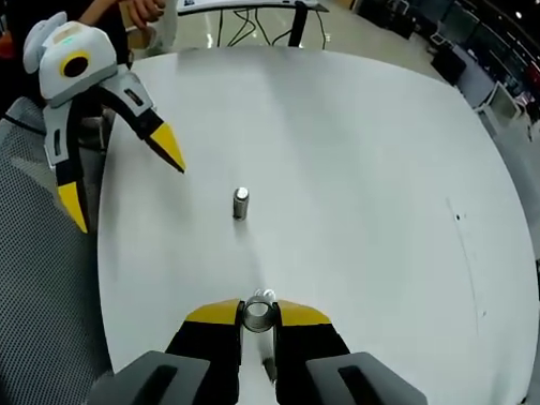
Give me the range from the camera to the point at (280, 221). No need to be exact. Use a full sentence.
The point at (280, 221) appears at a camera distance of 11 in.

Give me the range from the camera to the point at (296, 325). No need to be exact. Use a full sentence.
The point at (296, 325) appears at a camera distance of 3 in.

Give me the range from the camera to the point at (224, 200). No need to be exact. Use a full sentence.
The point at (224, 200) appears at a camera distance of 11 in.

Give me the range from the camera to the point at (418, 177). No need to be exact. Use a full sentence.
The point at (418, 177) appears at a camera distance of 14 in.

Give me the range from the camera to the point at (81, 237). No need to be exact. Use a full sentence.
The point at (81, 237) appears at a camera distance of 8 in.

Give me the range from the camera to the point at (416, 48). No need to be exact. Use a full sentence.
The point at (416, 48) appears at a camera distance of 109 in.

